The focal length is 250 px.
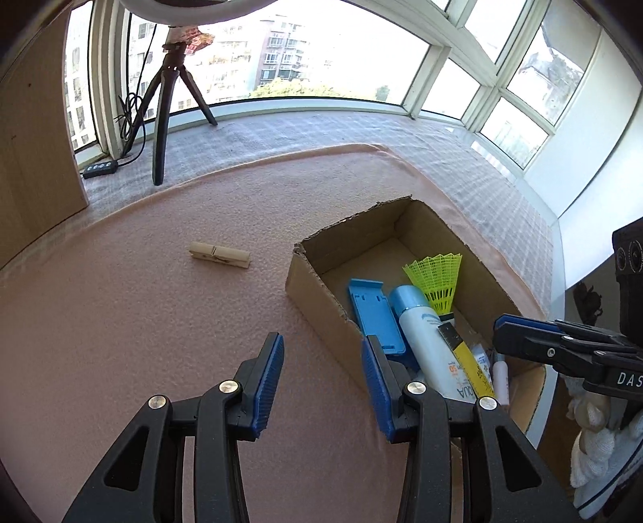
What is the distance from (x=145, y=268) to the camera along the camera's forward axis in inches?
7.72

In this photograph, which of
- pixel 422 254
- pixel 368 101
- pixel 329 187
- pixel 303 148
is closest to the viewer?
pixel 422 254

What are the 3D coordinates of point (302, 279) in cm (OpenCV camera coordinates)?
(-1.5, 0.3, 18.1)

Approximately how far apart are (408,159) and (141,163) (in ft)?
1.70

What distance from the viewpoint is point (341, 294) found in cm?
23.4

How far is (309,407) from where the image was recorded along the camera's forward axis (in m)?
0.17

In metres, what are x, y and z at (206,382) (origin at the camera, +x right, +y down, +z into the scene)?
(-0.090, 0.084, 0.163)

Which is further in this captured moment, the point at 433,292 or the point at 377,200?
the point at 377,200

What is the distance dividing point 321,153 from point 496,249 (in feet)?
1.18

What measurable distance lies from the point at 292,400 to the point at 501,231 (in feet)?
1.78

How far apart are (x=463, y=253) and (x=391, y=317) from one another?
4.53 inches

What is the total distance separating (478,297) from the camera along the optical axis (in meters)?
0.24

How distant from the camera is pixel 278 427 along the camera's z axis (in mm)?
160

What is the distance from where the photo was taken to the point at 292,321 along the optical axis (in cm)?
21.2

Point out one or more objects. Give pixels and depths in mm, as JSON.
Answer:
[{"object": "clothespin", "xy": [220, 254], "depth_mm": 216}, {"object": "cardboard box", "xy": [317, 297], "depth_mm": 174}]

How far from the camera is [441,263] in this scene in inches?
8.53

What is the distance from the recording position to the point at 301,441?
0.518ft

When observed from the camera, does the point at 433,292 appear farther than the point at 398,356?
Yes
